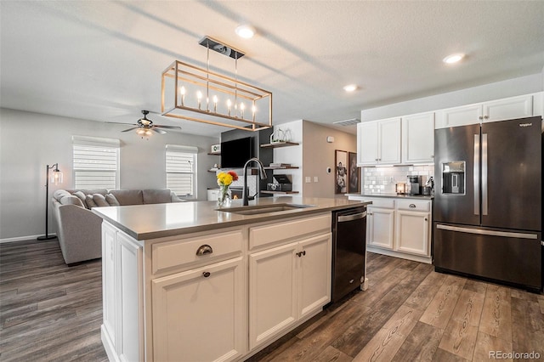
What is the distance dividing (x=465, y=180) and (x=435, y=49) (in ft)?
4.90

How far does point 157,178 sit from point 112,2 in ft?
16.7

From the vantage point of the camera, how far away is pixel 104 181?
5.71m

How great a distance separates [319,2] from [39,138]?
18.7 ft

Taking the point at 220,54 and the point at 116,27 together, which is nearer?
the point at 116,27

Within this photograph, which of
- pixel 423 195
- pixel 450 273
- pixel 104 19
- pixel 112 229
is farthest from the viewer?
pixel 423 195

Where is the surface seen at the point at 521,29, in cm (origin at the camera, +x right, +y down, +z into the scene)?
(211, -128, 216)

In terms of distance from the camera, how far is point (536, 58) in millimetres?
2672

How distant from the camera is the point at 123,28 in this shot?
216cm

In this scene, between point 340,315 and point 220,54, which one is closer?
point 340,315

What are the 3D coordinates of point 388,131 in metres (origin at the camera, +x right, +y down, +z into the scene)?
(1.83, -0.79, 4.04)

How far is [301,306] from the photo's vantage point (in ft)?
6.32

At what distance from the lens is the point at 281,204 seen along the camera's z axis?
2.52 meters

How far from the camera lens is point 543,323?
202 cm

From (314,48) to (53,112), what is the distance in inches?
202

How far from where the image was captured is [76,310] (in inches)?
87.7

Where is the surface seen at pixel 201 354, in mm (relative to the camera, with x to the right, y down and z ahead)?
(-376, 921, 1354)

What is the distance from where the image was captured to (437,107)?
3.83 m

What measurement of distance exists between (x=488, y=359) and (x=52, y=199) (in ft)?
21.5

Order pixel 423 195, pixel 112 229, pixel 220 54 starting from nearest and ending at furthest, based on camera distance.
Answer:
pixel 112 229 → pixel 220 54 → pixel 423 195

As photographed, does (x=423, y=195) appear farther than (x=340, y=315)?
Yes

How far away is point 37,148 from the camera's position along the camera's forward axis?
489cm

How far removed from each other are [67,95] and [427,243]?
18.4 feet
